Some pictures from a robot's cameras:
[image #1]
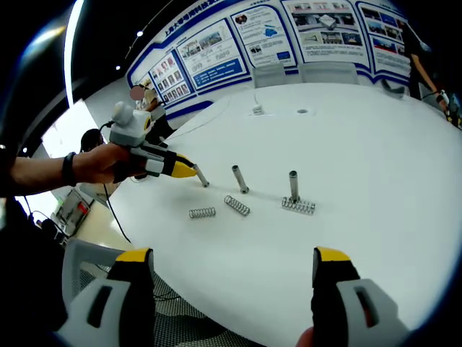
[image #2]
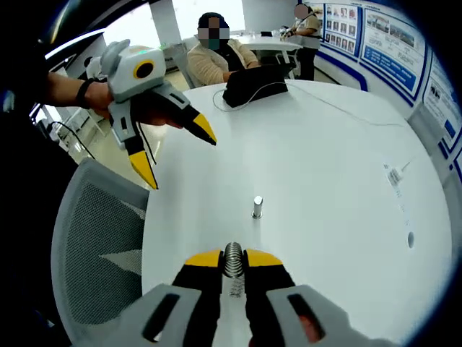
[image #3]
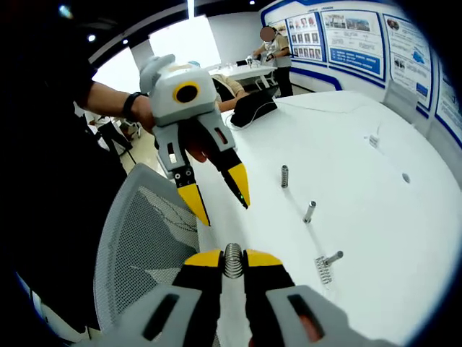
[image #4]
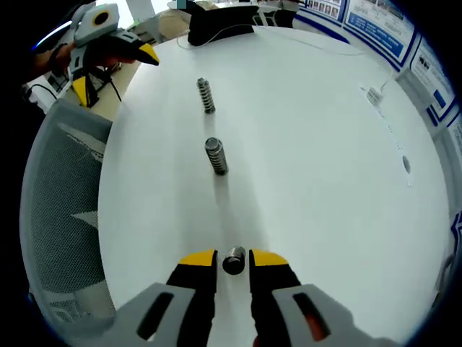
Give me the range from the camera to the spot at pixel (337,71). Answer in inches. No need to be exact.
10in
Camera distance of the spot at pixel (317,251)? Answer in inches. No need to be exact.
5in
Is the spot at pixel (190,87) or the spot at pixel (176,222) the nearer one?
The spot at pixel (176,222)
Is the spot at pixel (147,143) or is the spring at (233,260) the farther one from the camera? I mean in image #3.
The spot at pixel (147,143)
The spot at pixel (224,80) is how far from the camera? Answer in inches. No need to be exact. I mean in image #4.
9in
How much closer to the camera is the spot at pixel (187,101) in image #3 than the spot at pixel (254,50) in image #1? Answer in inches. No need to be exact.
57in
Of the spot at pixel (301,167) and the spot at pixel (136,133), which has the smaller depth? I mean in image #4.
The spot at pixel (301,167)
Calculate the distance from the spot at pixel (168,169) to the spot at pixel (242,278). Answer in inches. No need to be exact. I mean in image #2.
10in
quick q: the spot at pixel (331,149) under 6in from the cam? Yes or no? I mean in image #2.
No
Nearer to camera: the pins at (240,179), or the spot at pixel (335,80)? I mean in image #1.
The pins at (240,179)
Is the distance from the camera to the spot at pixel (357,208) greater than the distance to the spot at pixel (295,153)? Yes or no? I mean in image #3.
No
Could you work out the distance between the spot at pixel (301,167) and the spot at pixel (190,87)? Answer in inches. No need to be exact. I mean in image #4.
9in
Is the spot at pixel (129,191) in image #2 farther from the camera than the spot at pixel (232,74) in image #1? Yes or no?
No
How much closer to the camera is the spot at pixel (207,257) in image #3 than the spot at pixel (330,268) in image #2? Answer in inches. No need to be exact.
3in
